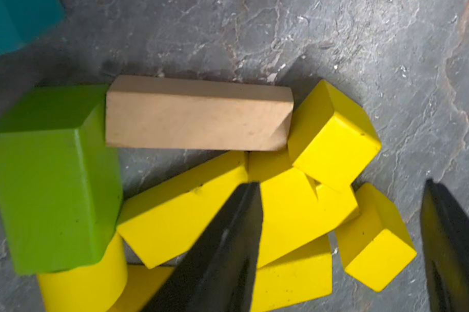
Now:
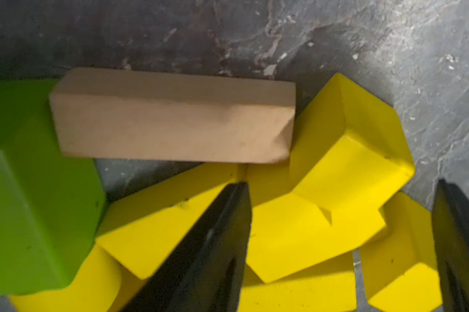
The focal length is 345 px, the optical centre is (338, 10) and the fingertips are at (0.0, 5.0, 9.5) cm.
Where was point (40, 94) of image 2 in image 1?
[99, 92]
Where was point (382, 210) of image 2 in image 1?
[354, 190]
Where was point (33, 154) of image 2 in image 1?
[90, 140]
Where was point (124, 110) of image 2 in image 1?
[163, 105]
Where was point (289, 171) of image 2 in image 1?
[287, 156]
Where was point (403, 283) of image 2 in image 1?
[372, 248]
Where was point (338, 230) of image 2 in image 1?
[320, 207]
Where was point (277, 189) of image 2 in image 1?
[277, 169]
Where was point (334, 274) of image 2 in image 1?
[315, 257]
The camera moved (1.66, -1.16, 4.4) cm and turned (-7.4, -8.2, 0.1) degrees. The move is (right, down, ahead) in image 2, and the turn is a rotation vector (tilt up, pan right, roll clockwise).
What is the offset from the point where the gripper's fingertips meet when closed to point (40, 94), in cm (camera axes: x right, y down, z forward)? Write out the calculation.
Match in image 1: (99, 92)
Lens distortion: small
Corrected for the turn = (99, 92) rotated by (7.4, 8.2, -0.1) degrees = (170, 42)
Shift in x = 170 - 40 = 130 px
Pixels from centre = 170 - 338 = -168 px
Depth = (focal length · move right - pixels from centre · move ahead) / shift = (345 · 1.66 - (-168) · 4.4) / 130 = (572.7 - (-739.2)) / 130 = 1311.9 / 130 = 10.1 cm
Right of the camera ≈ -8.8 cm
Down from the camera ≈ 2.3 cm
From the fingertips = (right, down, depth) - fingertips = (-8.8, 2.3, 10.1) - (0.0, 5.0, 9.5) = (-8.8, -2.7, 0.6) cm
Would the fingertips close on that exact spot? no
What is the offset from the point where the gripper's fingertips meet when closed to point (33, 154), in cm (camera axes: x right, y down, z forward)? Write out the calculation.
Match in image 1: (90, 140)
Lens distortion: small
Corrected for the turn = (90, 140) rotated by (7.4, 8.2, -0.1) degrees = (166, 83)
Shift in x = 166 - 33 = 133 px
Pixels from centre = 166 - 338 = -172 px
Depth = (focal length · move right - pixels from centre · move ahead) / shift = (345 · 1.66 - (-172) · 4.4) / 133 = (572.7 - (-756.8)) / 133 = 1329.5 / 133 = 10.0 cm
Right of the camera ≈ -8.9 cm
Down from the camera ≈ 4.0 cm
From the fingertips = (right, down, depth) - fingertips = (-8.9, 4.0, 10.0) - (0.0, 5.0, 9.5) = (-8.9, -1.0, 0.5) cm
Would the fingertips close on that exact spot? no
